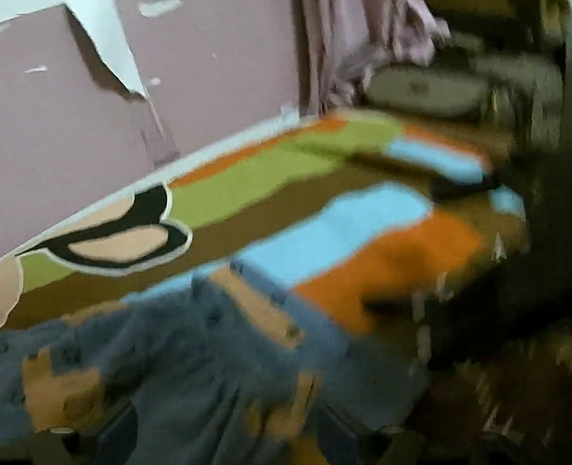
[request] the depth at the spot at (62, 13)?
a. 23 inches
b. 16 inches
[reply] b
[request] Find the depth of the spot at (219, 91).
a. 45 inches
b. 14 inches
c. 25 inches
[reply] c
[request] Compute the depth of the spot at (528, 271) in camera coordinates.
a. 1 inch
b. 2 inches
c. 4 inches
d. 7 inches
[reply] d
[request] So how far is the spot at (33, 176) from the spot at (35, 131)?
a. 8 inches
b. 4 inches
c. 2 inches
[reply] c
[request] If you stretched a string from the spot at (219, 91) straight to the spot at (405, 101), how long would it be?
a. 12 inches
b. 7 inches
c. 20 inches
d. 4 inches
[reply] a
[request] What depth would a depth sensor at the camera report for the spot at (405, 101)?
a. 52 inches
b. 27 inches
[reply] b
